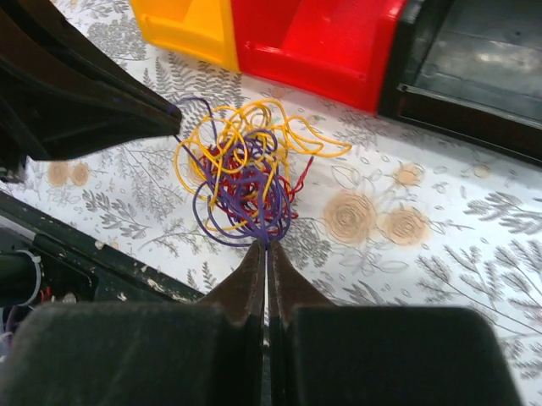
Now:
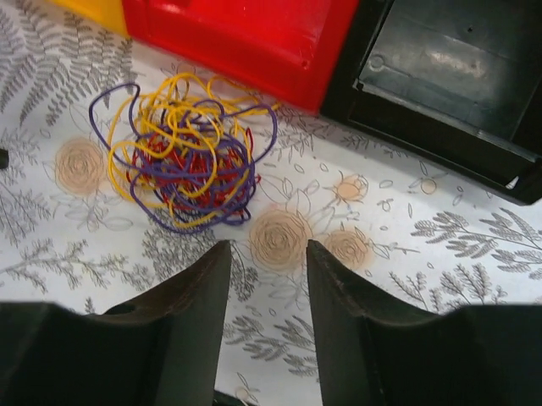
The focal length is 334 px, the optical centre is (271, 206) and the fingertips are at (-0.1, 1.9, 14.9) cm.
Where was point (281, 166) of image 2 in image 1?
[350, 159]
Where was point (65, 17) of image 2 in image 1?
[199, 64]
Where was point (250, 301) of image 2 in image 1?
[324, 267]
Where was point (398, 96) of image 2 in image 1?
[441, 94]
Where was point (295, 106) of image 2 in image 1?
[358, 110]
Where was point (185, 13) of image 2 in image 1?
[277, 51]
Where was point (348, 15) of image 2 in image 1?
[388, 38]
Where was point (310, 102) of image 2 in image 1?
[368, 106]
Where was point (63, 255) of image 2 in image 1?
[189, 230]
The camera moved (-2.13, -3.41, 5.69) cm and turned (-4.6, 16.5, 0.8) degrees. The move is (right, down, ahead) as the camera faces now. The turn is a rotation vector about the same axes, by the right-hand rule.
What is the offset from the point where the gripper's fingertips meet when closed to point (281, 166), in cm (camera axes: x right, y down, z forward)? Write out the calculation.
In image 1: (350, 159)
Lens distortion: small
With the camera's turn undone = (350, 159) rotated by (4.6, -16.5, -0.8) degrees = (252, 132)
Parallax in y = 132 - 166 = -34 px
Pixels from centre = 132 - 206 = -74 px
Depth = (focal length * move down - pixels from centre * move ahead) / parallax = (334 * (-3.41) - (-74) * 5.69) / (-34) = (-1138.94 - (-421.06)) / (-34) = -717.88 / (-34) = 21.1 cm
Right of the camera = (x - centre x) * depth / focal length = (281 - 271) * 21.1 / 334 = 0.6 cm
Down from the camera = (y - centre y) * depth / focal length = (166 - 206) * 21.1 / 334 = -2.5 cm
From the fingertips = (right, down, depth) - fingertips = (0.6, -2.5, 21.1) - (-0.1, 1.9, 14.9) = (0.7, -4.4, 6.2) cm
Between the fingers? no
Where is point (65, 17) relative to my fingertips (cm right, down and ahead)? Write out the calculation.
In image 1: (199, 64)
Lens distortion: small, but there's too little parallax to triangulate reliably
Depth: about 23.0 cm
Right of the camera: about -14.4 cm
Down from the camera: about -13.3 cm
From the fingertips = (right, down, depth) - fingertips = (-14.4, -13.3, 23.0) - (-0.1, 1.9, 14.9) = (-14.3, -15.2, 8.1) cm
Between the fingers? no
